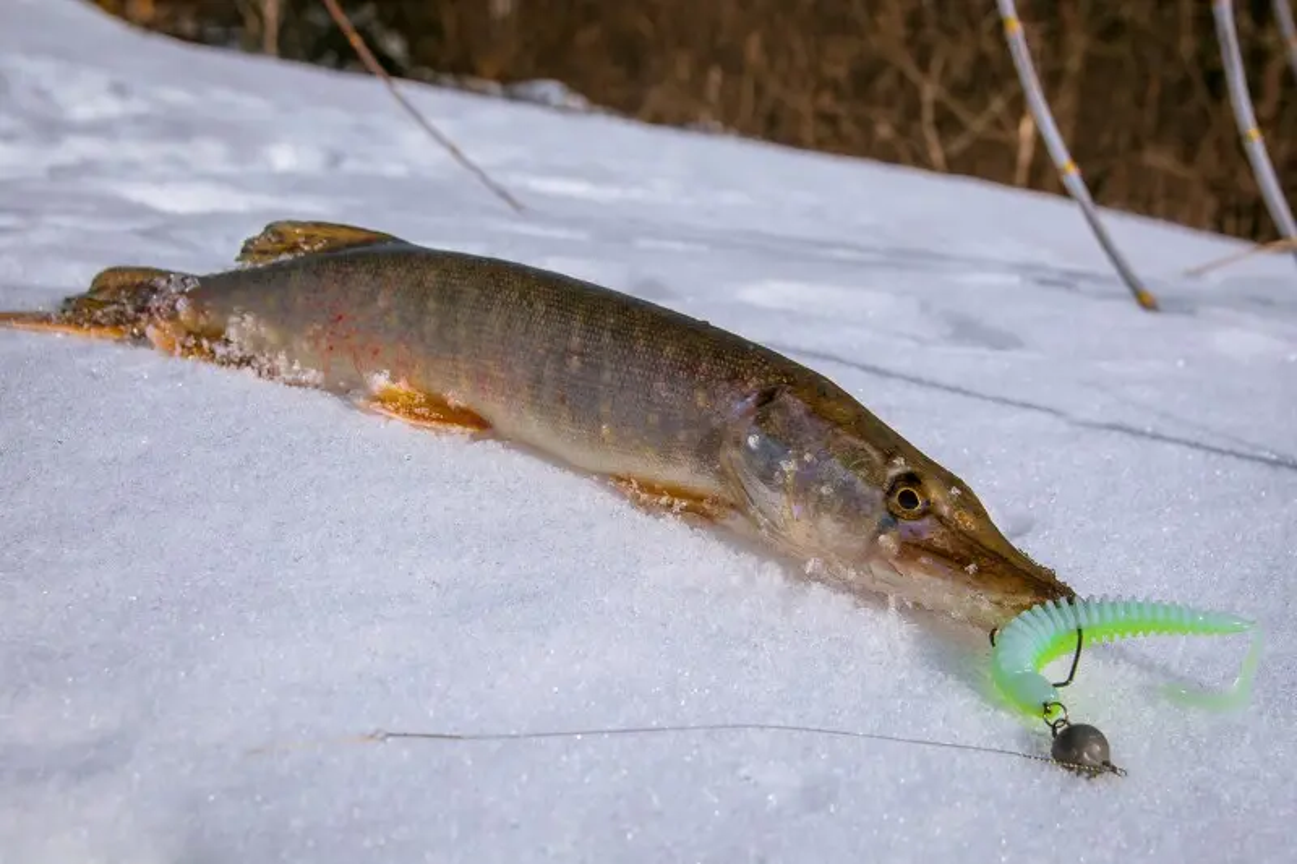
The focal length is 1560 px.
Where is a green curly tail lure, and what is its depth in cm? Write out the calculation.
Position in the image: (1104, 626)
Edge pixels: (991, 665), (1260, 642)
Size in pixels = sqrt((1260 - 991)^2 + (665 - 642)^2) = 270 px
Physical size ≈ 7.5 cm
Distance = focal length * physical size / size in pixels = 1560 * 7.5 / 270 = 43.3 cm
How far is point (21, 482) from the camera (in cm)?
50.3
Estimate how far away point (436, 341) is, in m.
0.56
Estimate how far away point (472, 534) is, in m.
0.50
